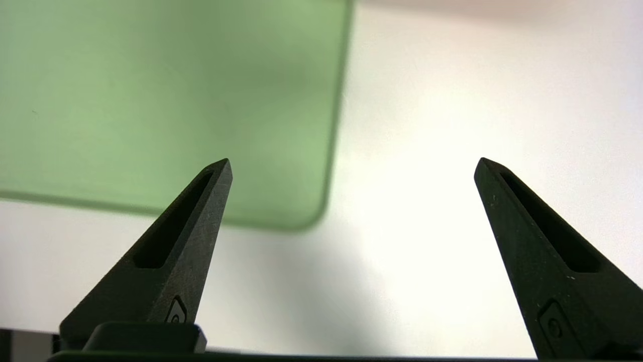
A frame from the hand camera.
Operator: Depth to the surface at (461, 342), please. I need it in millimetres. Digits only.
Robot: 354
Operator: Depth to the surface at (519, 115), please. I need it in millimetres. Digits only.
Robot: 324
Operator: Depth to the surface at (422, 270), please. I need it in millimetres. Digits only.
Robot: 343
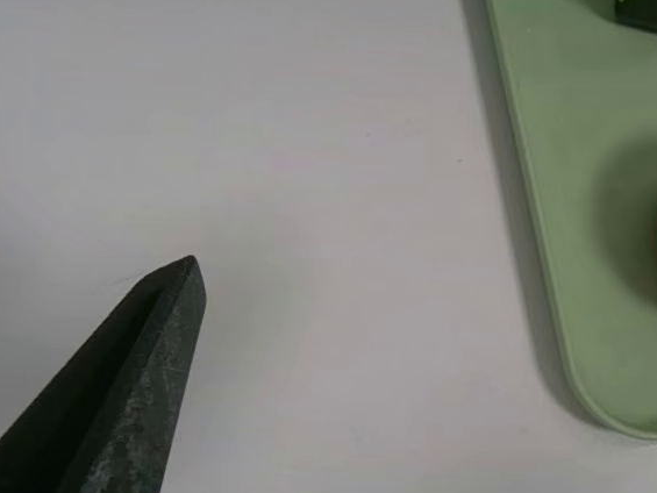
Operator: Depth to the surface at (316, 231), please. I need it in millimetres. Digits only.
Robot: 282
Operator: Depth to the surface at (91, 35), please. I need it in millimetres. Digits only.
Robot: 297
Operator: Depth to the surface at (138, 157), please. I need it in millimetres. Digits only.
Robot: 287
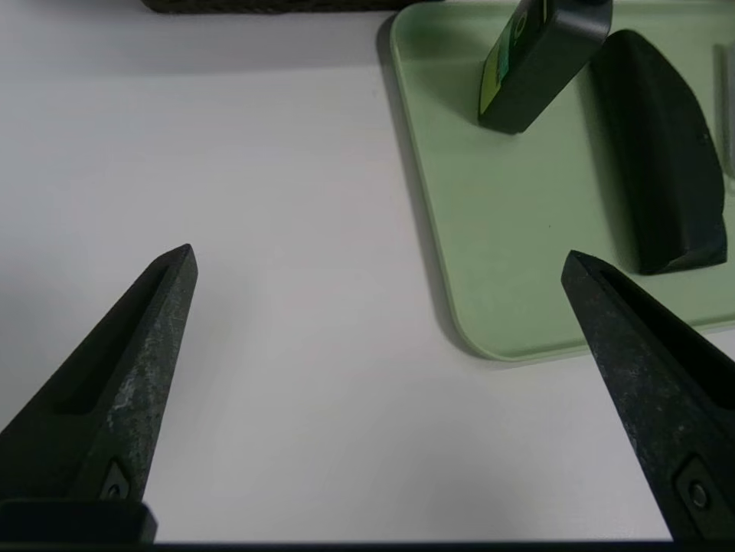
Operator: Depth to the surface at (50, 41), please. I need it in millimetres. Digits only.
Robot: 314
Operator: Depth to the surface at (449, 202), please. I need it in millimetres. Digits only.
Robot: 335
Operator: Depth to the surface at (200, 471), please. I need it in millimetres. Digits only.
Robot: 258
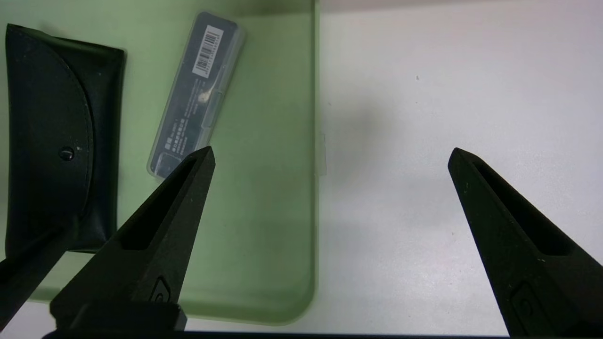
Operator: Depth to the surface at (88, 86), please. I need it in millimetres. Digits only.
Robot: 220
Operator: Depth to the surface at (266, 245), please. I need it in millimetres. Digits only.
Robot: 235
Operator: Depth to the surface at (440, 110), please. I need it in millimetres. Digits only.
Robot: 209
